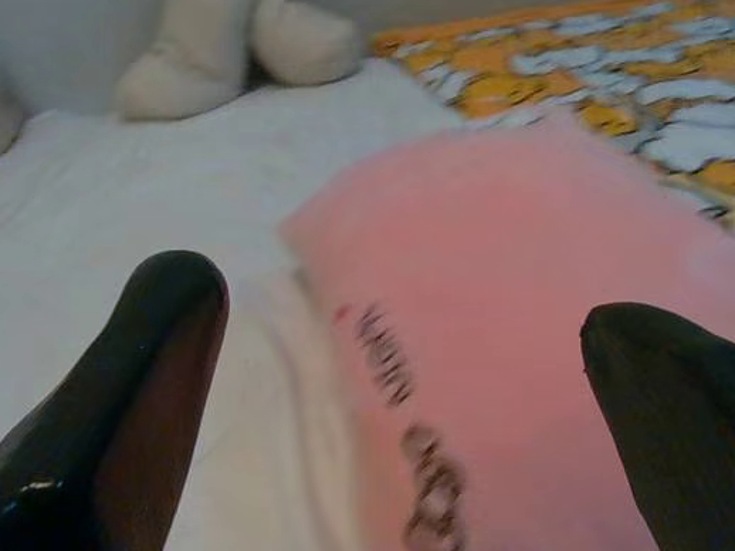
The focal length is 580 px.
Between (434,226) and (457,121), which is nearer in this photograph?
(434,226)

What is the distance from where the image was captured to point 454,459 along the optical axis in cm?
21.3

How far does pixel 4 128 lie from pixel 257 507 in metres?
1.03

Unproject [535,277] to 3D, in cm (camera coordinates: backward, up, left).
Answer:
(-27.7, -0.1, -8.0)

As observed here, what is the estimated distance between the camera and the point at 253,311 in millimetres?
493

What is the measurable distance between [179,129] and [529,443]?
2.921ft

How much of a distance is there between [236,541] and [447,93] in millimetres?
756

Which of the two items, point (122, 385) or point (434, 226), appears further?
point (434, 226)

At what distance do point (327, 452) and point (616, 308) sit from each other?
0.944 ft

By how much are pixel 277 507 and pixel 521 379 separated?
176mm

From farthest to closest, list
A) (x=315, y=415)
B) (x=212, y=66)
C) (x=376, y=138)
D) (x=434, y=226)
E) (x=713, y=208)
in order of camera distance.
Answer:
(x=212, y=66) > (x=376, y=138) > (x=713, y=208) > (x=315, y=415) > (x=434, y=226)

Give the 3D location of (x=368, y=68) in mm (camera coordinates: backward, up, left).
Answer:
(-1125, 403, 0)

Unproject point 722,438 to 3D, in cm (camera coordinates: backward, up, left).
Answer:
(-6.9, -1.9, -4.2)

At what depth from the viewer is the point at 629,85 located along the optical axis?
811 mm

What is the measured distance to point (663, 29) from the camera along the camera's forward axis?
1.04 m

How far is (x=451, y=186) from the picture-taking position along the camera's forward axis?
0.33 m

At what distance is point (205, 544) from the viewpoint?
315 millimetres

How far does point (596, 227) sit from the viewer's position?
298 millimetres

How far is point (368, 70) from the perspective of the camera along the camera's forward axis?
1115mm

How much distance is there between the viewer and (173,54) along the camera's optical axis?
39.85 inches

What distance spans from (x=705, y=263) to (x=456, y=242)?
112 millimetres

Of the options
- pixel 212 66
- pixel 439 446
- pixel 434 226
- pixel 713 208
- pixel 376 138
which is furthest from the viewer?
pixel 212 66
